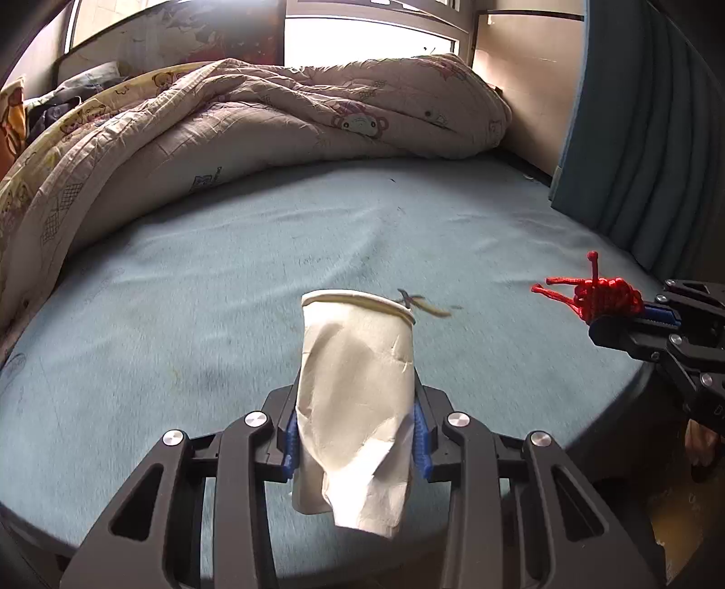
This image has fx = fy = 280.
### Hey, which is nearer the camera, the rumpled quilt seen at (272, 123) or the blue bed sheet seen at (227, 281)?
the blue bed sheet

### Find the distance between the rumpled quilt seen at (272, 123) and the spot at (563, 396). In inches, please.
about 19.2in

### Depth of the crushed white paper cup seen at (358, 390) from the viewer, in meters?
about 0.083m

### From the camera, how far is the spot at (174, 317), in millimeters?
about 183mm

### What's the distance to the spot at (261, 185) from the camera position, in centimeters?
about 37.5cm

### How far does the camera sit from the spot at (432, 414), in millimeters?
about 83mm

